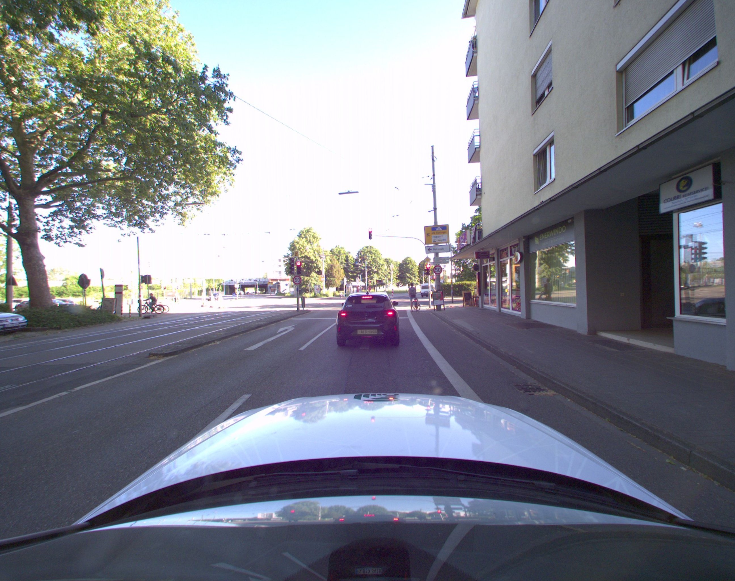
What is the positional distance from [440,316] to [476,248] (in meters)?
3.86

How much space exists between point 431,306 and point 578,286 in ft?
45.5

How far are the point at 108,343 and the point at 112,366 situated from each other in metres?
3.93

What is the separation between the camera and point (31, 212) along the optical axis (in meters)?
14.5

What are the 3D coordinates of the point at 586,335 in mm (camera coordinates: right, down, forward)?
(5397, 1148, 6934)

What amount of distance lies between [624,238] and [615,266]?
72 cm

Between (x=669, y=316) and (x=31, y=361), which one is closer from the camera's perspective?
(x=669, y=316)

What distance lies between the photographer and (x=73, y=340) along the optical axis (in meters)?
9.43

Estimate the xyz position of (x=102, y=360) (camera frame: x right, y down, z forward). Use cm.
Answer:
(-615, 161, 626)

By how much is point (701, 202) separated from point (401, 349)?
5.88 m

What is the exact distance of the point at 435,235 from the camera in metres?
17.5

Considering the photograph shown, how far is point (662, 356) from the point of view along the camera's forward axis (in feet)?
15.9

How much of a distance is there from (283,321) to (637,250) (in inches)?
502

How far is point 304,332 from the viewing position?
9.83m

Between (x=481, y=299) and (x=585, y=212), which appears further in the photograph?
(x=481, y=299)

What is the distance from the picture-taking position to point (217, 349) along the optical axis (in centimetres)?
721

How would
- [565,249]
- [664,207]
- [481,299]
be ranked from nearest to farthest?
1. [664,207]
2. [565,249]
3. [481,299]

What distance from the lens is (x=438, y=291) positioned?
38239 millimetres

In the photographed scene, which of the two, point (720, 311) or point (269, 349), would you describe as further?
point (269, 349)

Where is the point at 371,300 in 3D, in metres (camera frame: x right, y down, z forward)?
(-0.02, 0.30, 7.43)

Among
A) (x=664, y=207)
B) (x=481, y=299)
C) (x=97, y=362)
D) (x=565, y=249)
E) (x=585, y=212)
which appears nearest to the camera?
(x=664, y=207)

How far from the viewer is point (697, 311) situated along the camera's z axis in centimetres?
475

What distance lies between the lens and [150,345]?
25.9 feet
